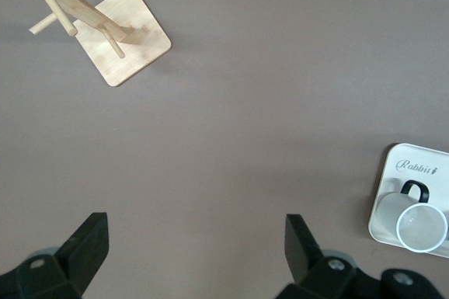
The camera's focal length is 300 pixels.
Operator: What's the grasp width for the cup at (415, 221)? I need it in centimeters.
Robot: 9.3 centimetres
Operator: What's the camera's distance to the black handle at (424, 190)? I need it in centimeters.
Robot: 58.1 centimetres
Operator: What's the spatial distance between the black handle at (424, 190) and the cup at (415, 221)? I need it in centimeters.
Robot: 8.6 centimetres
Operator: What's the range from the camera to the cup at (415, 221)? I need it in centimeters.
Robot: 62.1 centimetres
